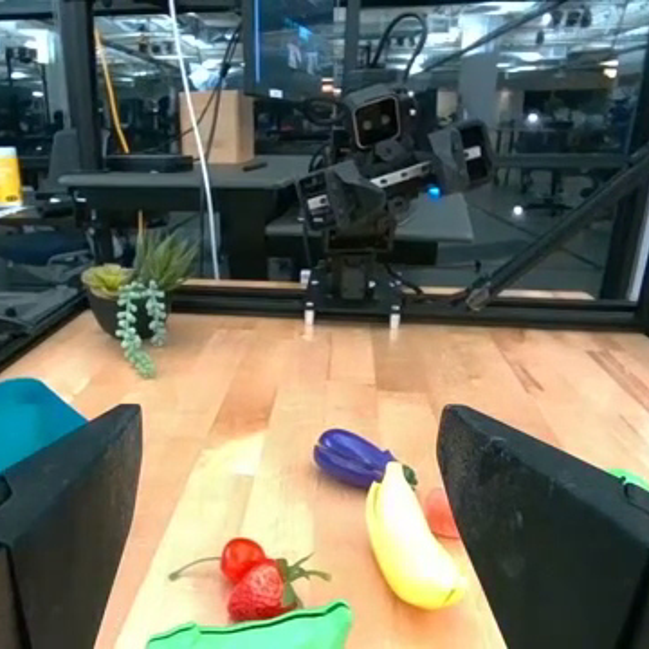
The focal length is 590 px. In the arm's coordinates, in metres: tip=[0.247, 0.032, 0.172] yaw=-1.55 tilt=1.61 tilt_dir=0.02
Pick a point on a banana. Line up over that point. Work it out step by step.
Banana: at (408, 543)
Where the gripper would land: below the image
Offset right in the image ≈ 0.078 m
Offset up in the image ≈ 0.158 m
Image right, in the arm's axes = (cos(yaw), sin(yaw)) = (cos(-1.55), sin(-1.55)) = (0.021, -1.000)
Image up, in the arm's axes = (-sin(yaw), cos(yaw)) = (1.000, 0.021)
Move = offset right * image right + offset up * image up = 0.078 * (0.021, -1.000) + 0.158 * (1.000, 0.021) = (0.160, -0.075) m
New position = tip + move = (0.247, 0.032) + (0.160, -0.075) = (0.407, -0.043) m
Length of the move = sqrt(0.160^2 + (-0.075)^2) = 0.177 m
Already lined up (within 0.02 m)? 0.177 >= 0.02, so no
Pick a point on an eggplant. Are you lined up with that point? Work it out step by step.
Eggplant: at (354, 458)
Where the gripper would land: below the image
Offset right in the image ≈ 0.067 m
Offset up in the image ≈ 0.255 m
Image right, in the arm's axes = (cos(yaw), sin(yaw)) = (cos(-1.55), sin(-1.55)) = (0.021, -1.000)
Image up, in the arm's axes = (-sin(yaw), cos(yaw)) = (1.000, 0.021)
Move = offset right * image right + offset up * image up = 0.067 * (0.021, -1.000) + 0.255 * (1.000, 0.021) = (0.256, -0.062) m
New position = tip + move = (0.247, 0.032) + (0.256, -0.062) = (0.503, -0.030) m
Length of the move = sqrt(0.256^2 + (-0.062)^2) = 0.263 m
Lined up (within 0.02 m)? 0.263 >= 0.02, so no
